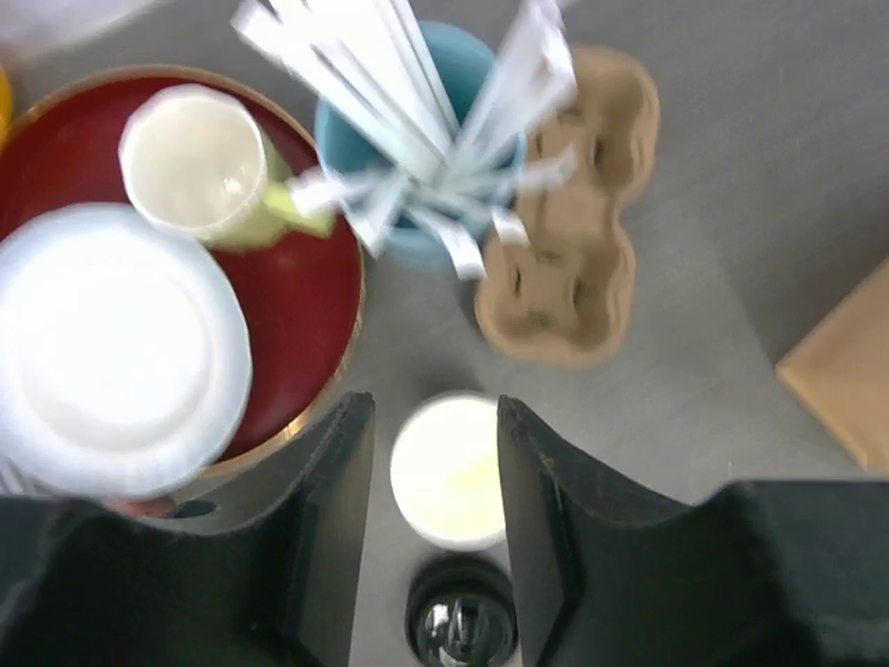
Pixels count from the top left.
The forward offset of the blue cup from the gripper's fingertips along the tool axis is 8.1in.
The TCP must translate sideways to align with the blue cup, by 0.6in right.
